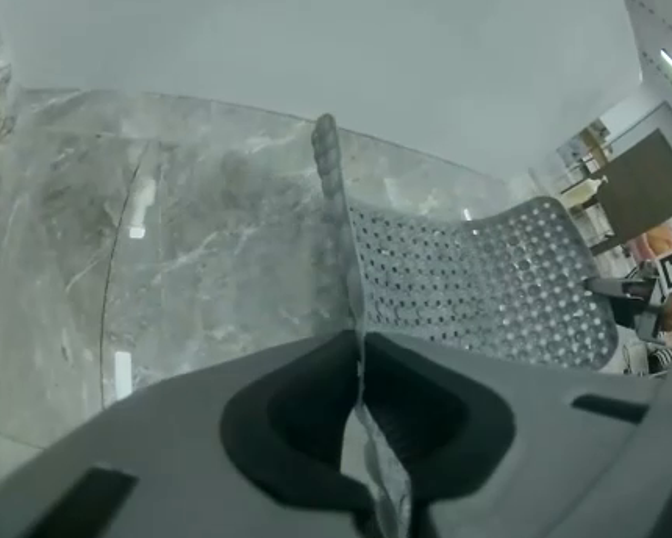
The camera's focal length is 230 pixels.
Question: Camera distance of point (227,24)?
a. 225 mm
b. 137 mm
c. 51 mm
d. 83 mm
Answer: a

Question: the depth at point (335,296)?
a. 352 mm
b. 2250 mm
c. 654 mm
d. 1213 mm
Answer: a

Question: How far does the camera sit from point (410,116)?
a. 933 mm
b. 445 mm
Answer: b

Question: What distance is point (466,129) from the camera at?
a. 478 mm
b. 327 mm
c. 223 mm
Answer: a

